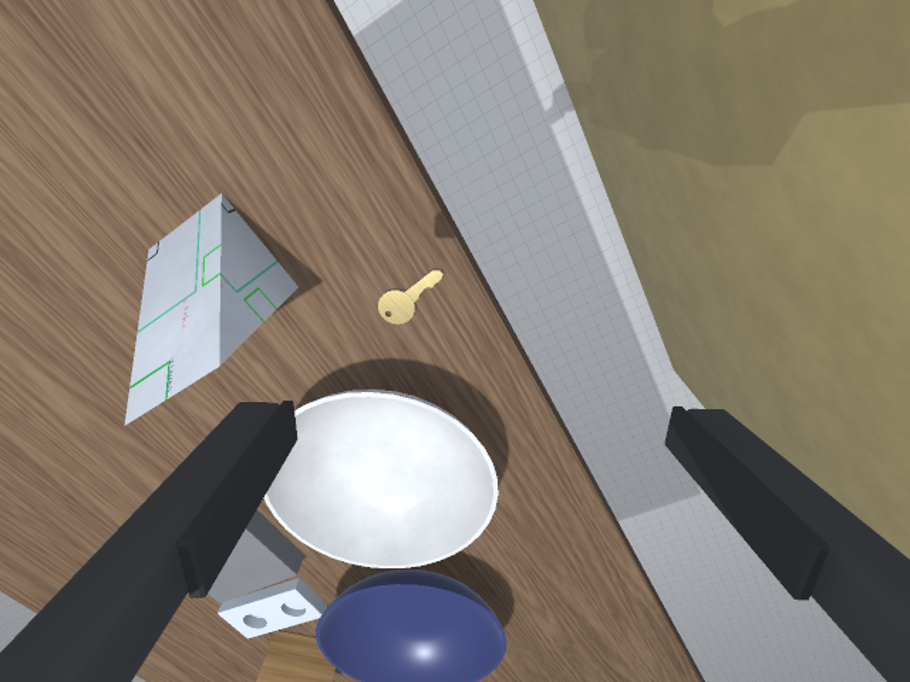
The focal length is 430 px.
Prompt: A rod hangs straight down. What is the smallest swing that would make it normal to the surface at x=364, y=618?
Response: 31°

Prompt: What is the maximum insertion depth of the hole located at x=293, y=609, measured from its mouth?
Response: 6 mm

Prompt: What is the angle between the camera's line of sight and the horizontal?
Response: 63°

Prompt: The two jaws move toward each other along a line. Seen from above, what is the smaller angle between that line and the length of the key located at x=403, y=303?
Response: 31°

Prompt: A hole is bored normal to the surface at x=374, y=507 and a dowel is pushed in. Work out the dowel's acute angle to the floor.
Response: 56°

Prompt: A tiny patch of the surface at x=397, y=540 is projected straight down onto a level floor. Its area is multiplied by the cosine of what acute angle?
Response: 53°

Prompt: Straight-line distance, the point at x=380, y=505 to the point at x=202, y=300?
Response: 199 mm

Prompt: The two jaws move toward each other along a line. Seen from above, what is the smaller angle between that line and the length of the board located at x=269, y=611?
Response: 28°

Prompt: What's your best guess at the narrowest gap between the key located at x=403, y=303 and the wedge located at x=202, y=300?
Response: 48 mm

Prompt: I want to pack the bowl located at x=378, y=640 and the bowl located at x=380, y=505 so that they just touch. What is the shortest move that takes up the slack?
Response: 20 mm

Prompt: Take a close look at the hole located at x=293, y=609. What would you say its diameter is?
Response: 22 mm

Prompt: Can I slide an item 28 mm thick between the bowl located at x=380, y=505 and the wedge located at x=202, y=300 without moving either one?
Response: yep

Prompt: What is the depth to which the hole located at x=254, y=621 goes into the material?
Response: 9 mm

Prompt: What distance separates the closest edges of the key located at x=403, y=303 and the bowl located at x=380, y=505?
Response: 40 mm

